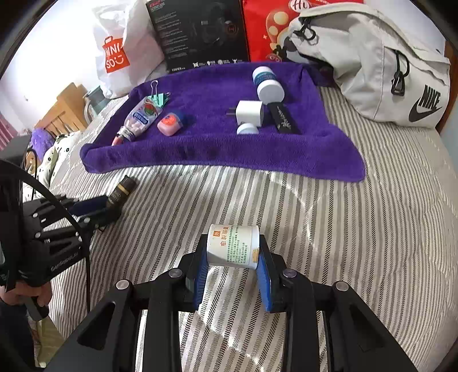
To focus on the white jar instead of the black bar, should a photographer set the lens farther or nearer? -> nearer
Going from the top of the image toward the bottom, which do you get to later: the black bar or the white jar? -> the white jar
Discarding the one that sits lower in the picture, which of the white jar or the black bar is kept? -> the black bar
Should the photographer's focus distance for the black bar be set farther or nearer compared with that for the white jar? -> farther
